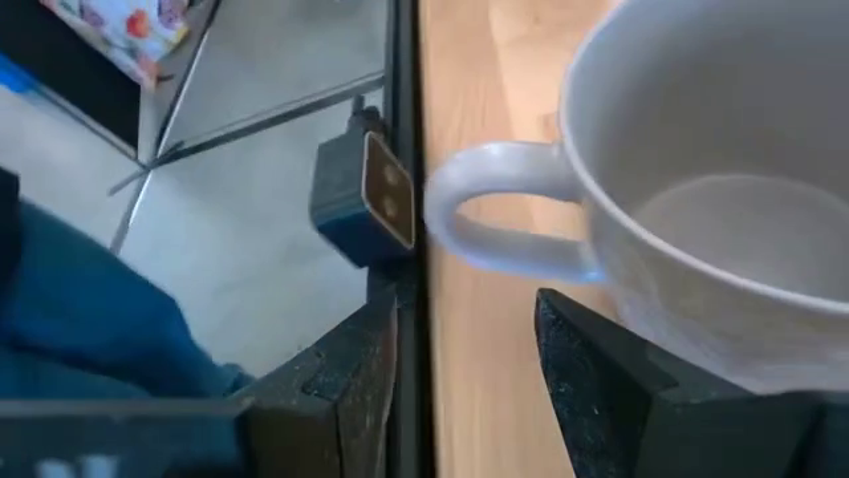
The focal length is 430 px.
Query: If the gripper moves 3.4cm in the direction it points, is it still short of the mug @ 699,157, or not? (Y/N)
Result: Y
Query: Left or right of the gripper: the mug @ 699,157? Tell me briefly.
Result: To line up with the mug @ 699,157, the gripper must shift right.
